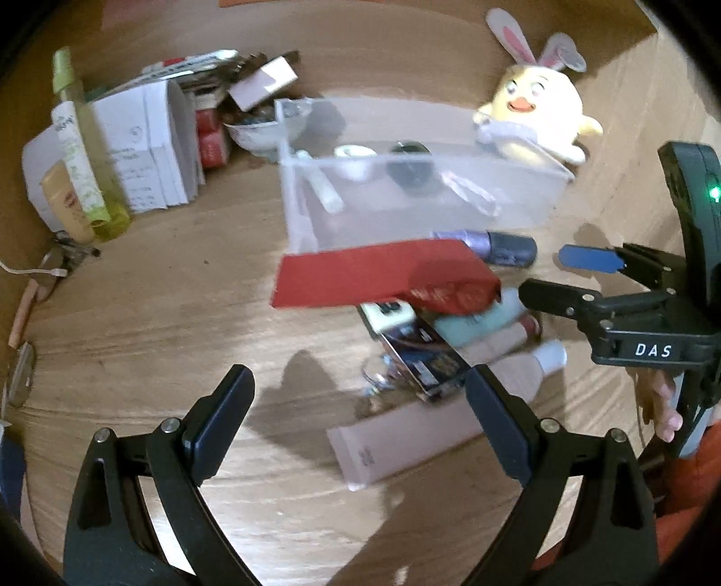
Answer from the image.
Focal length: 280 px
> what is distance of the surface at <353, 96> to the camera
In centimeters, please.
about 32.8 centimeters
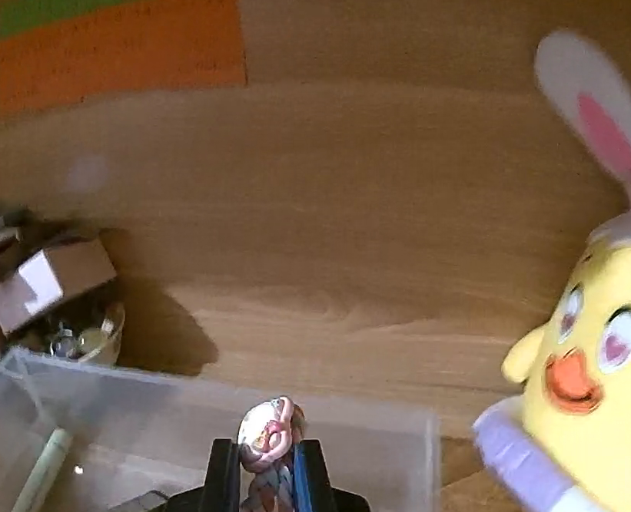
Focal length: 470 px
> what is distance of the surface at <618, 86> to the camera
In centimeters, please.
about 20.2 centimeters
